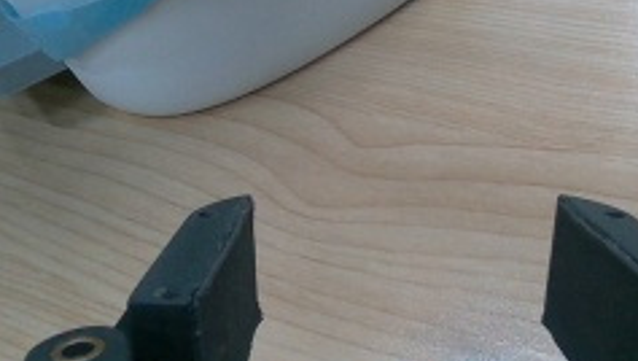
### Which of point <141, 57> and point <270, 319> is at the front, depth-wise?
Point <270, 319>.

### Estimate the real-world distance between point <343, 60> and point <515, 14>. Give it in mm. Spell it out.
Sixty-two millimetres.

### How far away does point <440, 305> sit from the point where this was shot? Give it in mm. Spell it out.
One hundred thirty-six millimetres.

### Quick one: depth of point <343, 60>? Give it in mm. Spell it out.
Two hundred nine millimetres.

